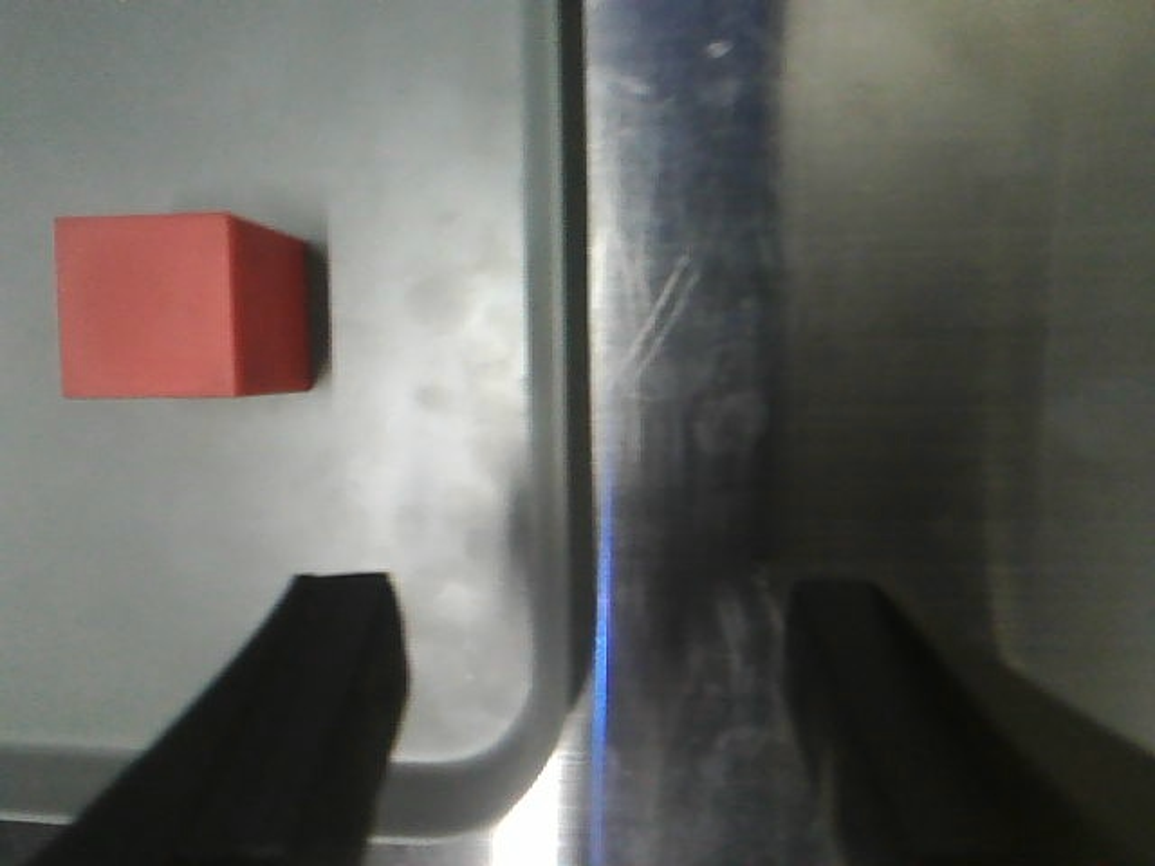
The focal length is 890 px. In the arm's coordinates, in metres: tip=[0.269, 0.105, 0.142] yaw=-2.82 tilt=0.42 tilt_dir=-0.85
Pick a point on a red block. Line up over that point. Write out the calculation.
Red block: pixel (183, 305)
Where the gripper would land: (633, 542)
Error right in the picture ≈ -0.082 m
Error up in the picture ≈ 0.047 m
Picture right, in the arm's axes = (cos(yaw), sin(yaw)) = (cos(-2.82), sin(-2.82)) = (-0.949, -0.316)
Picture up, in the arm's axes = (-sin(yaw), cos(yaw)) = (0.316, -0.949)
Move = error right × picture right + error up × picture up = -0.082 × (-0.949, -0.316) + 0.047 × (0.316, -0.949) = (0.093, -0.019) m
Target = tip + move = (0.269, 0.105) + (0.093, -0.019) = (0.362, 0.086) m
Length of the move = √(0.093² + (-0.019)²) = 0.095 m
Lined up to begin with (within 0.02 m)? 0.095 ≥ 0.02, so no
